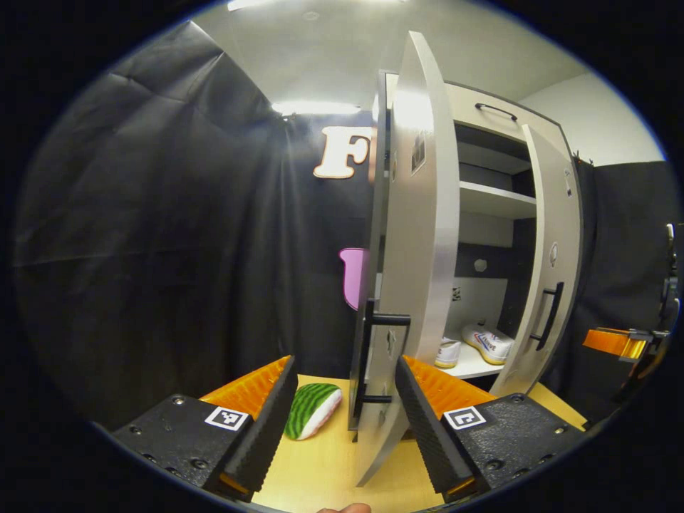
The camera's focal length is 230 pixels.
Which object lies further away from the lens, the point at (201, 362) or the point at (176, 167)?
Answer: the point at (201, 362)
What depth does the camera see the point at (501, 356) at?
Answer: about 15.7 in
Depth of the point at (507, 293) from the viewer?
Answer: about 23.9 in
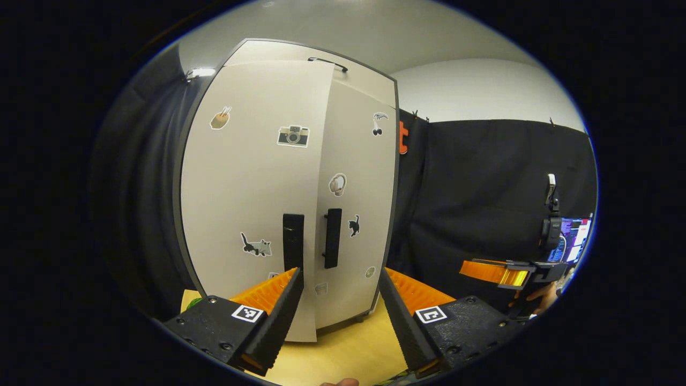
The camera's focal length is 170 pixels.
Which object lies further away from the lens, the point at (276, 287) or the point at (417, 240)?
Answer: the point at (417, 240)
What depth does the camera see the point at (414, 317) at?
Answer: about 2.6 in
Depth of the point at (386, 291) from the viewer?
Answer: about 4.5 in
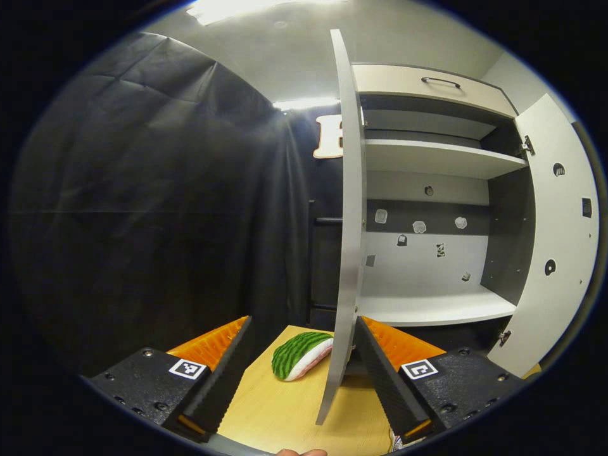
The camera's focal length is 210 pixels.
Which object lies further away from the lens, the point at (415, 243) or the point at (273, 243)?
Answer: the point at (273, 243)
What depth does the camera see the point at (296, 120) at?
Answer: about 42.2 in
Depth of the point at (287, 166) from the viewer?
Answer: about 42.9 in
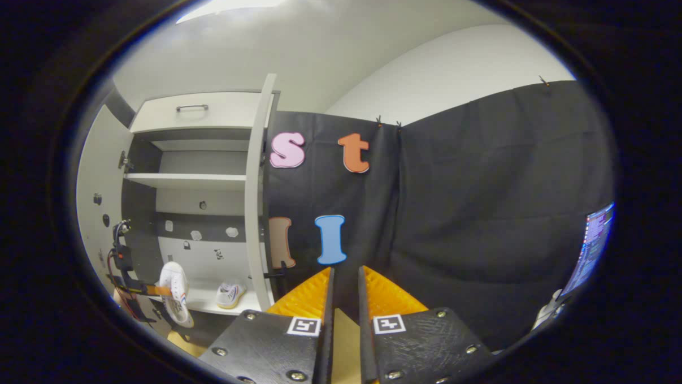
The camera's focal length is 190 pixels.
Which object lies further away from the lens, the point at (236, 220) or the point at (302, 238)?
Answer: the point at (302, 238)
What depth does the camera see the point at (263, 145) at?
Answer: about 17.2 in
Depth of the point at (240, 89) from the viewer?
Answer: about 17.4 in
